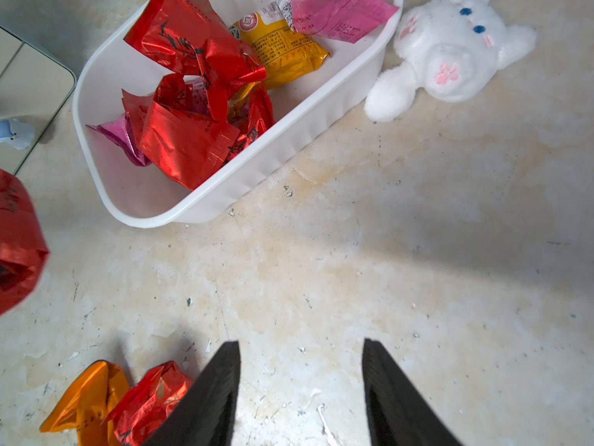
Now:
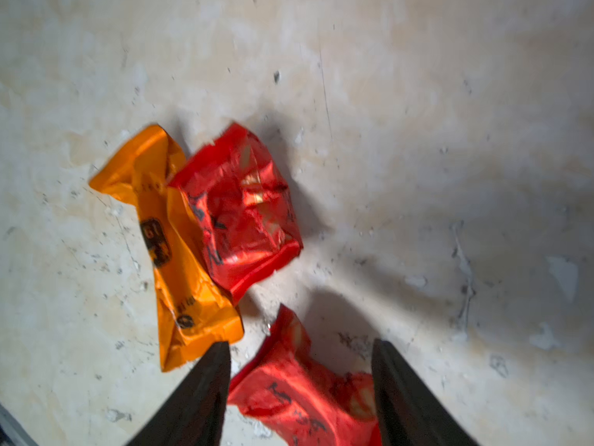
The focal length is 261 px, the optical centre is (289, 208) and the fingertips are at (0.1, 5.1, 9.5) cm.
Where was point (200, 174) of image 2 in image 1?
[128, 413]
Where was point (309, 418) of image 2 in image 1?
out of view
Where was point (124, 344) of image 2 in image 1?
out of view
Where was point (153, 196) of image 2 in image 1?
[95, 426]
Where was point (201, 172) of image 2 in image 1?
[129, 411]
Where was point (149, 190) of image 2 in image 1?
[91, 422]
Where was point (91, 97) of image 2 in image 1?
[47, 324]
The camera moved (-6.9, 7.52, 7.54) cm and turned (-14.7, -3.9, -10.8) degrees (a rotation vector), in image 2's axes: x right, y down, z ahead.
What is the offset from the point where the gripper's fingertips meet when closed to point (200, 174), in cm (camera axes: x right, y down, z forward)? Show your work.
Same point in image 1: (128, 413)
Lens distortion: small, but non-square pixels can throw off triangulation
Depth: about 13.3 cm
Right of the camera = (x - centre x) * depth / focal length = (200 - 289) * 13.3 / 261 = -4.5 cm
Down from the camera = (y - centre y) * depth / focal length = (174 - 208) * 13.3 / 261 = -1.7 cm
Offset = (right, down, depth) - fingertips = (-4.5, -1.7, 13.3) - (0.1, 5.1, 9.5) = (-4.6, -6.8, 3.8) cm
Between the fingers? no
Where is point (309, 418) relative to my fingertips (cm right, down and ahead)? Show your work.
Same point in image 1: out of view, so can't triangulate
Depth: about 12.0 cm
Right of the camera: about 0.9 cm
Down from the camera: about 9.0 cm
Offset = (right, down, depth) - fingertips = (0.9, 9.0, 12.0) - (0.1, 5.1, 9.5) = (0.8, 3.9, 2.5) cm
Between the fingers? no
